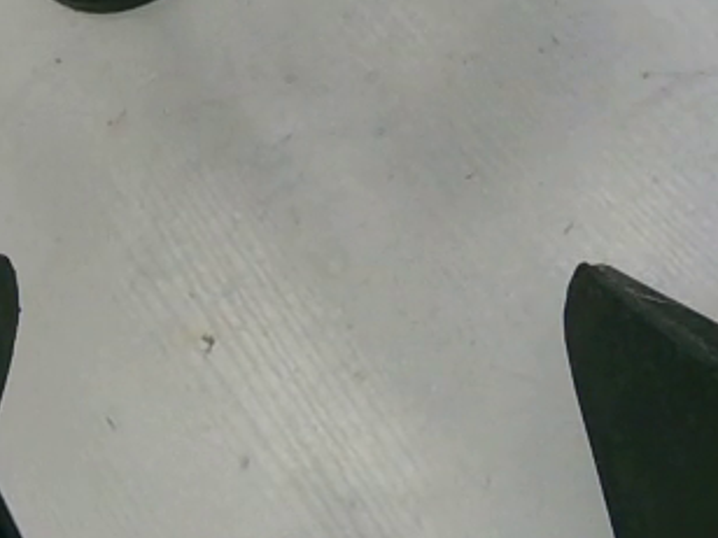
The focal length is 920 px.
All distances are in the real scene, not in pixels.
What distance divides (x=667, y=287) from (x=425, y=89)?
109 millimetres

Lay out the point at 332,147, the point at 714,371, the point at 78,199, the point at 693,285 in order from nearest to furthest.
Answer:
the point at 714,371 < the point at 693,285 < the point at 332,147 < the point at 78,199

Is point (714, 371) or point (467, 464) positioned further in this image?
point (467, 464)

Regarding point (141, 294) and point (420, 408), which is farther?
point (141, 294)

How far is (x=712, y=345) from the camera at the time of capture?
109 mm

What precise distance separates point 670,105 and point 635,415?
0.21 metres

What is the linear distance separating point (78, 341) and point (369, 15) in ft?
0.57

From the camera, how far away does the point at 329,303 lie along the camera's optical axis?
336mm

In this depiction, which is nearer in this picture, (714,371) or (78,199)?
(714,371)

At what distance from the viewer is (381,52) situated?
1.127 ft

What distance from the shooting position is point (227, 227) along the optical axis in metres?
0.35

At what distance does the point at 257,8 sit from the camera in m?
0.36

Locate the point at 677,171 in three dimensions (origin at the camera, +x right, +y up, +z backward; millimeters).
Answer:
(105, 33, -307)

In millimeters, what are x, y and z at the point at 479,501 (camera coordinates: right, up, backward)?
(39, -75, -312)

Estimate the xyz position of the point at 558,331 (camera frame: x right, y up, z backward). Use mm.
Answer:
(65, -20, -312)

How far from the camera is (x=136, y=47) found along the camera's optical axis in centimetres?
37.6

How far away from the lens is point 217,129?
35.9cm

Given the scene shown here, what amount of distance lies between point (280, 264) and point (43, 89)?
0.457 ft

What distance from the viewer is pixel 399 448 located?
0.32 metres

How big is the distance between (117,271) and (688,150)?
0.22 metres

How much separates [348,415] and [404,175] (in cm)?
8.7

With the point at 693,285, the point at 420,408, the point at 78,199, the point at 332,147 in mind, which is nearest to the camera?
the point at 693,285

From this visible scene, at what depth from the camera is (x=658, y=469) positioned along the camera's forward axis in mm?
116
